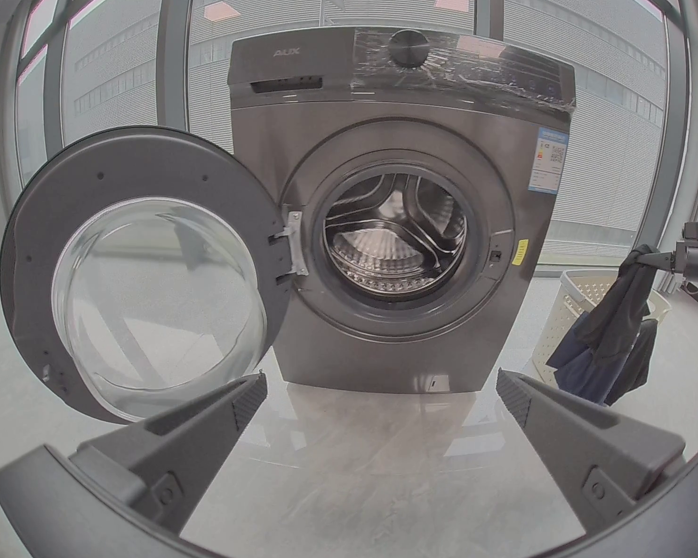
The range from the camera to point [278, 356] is 64.6 cm.
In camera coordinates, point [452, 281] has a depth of 47.8 cm.
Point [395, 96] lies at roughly 29.5 cm from the camera.
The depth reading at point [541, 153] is 29.8 cm.
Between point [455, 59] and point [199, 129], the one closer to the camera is point [455, 59].
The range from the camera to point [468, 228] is 40.3 cm.
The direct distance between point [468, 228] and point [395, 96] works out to 25.8 cm.
